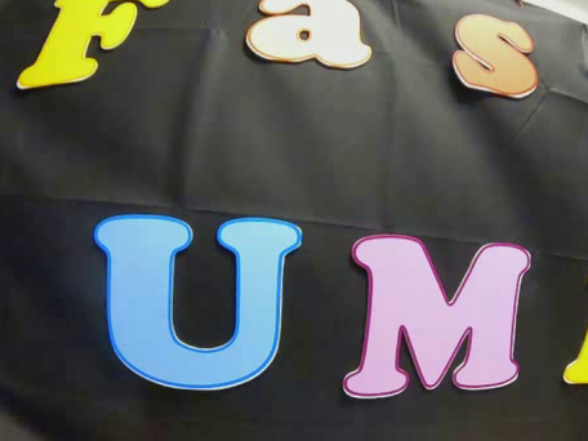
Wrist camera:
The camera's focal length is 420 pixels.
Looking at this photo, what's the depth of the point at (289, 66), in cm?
Close to 73.2 centimeters.
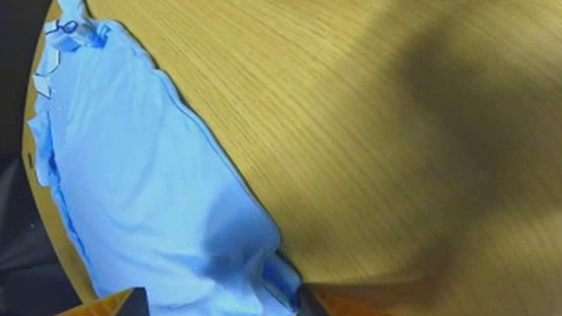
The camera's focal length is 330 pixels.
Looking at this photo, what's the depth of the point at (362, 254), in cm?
Close to 14.6 centimeters.
